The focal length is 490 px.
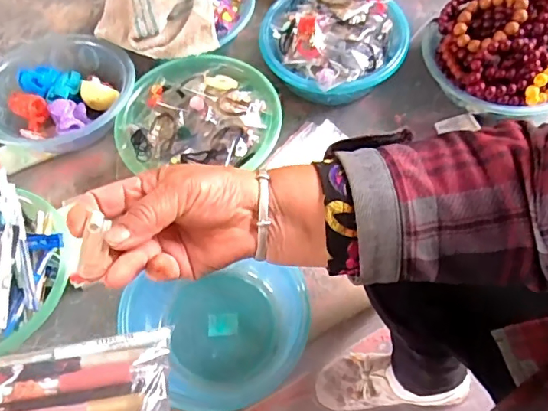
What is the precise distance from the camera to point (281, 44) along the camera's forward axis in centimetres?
78.6

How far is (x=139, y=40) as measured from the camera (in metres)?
0.770

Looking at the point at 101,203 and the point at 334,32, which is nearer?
the point at 101,203

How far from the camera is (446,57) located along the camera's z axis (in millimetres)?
757

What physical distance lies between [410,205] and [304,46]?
0.490 meters

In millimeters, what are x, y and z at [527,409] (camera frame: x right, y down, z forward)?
(188, 152, 355)

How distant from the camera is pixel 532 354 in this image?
40.2cm

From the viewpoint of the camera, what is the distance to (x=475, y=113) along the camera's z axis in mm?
775

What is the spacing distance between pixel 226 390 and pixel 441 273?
348 millimetres

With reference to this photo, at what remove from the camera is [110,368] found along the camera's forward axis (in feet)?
0.910

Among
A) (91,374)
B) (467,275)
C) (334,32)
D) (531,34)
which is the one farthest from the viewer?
(334,32)

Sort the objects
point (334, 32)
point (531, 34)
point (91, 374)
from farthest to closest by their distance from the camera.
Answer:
point (334, 32)
point (531, 34)
point (91, 374)

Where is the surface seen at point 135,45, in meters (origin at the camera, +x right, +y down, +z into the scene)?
(-0.216, -0.245, 0.776)

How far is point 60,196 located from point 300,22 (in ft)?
1.473

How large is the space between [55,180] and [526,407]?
69.0 cm

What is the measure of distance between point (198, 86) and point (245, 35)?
235mm

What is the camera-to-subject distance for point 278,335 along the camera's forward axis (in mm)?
616

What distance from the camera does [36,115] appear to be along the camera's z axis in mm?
782

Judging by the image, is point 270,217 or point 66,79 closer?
point 270,217

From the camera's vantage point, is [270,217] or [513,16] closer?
[270,217]

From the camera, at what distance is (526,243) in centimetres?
33.2

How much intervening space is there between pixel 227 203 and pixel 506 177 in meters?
0.186

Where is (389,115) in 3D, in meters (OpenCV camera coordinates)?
(0.184, -0.141, 0.805)
